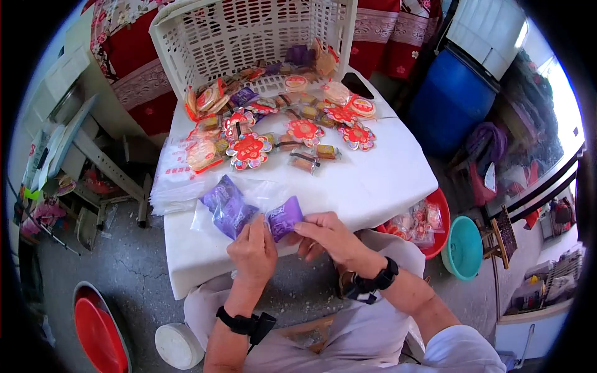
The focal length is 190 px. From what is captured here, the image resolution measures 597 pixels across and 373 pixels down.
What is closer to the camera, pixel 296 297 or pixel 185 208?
pixel 185 208

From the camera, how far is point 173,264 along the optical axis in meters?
0.329

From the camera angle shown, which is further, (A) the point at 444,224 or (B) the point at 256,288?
(A) the point at 444,224

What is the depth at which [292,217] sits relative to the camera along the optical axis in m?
0.326

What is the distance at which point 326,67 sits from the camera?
520mm

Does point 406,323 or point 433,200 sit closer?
point 406,323

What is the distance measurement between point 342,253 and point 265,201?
0.173m

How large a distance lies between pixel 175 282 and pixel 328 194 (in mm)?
393

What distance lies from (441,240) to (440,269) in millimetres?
202

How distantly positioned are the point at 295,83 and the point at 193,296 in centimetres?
61.3

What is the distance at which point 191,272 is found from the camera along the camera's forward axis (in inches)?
13.08

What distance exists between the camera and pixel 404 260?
34.9cm

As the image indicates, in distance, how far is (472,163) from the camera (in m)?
0.760

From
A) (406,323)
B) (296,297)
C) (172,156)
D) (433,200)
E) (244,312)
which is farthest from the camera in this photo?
(433,200)

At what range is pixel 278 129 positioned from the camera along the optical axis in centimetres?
45.2

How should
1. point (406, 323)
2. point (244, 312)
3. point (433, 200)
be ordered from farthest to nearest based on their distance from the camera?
point (433, 200) → point (406, 323) → point (244, 312)

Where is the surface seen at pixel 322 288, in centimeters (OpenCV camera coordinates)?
(10.5, 39.0, 74.9)

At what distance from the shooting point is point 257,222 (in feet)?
1.002

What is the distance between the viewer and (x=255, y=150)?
15.76 inches

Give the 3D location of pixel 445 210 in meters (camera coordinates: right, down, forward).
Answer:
(0.767, 0.069, 0.784)

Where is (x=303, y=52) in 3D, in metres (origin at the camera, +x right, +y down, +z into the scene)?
(0.019, -0.526, 0.547)

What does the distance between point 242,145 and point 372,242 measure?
16.82 inches

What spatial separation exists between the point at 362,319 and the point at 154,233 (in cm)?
98.3
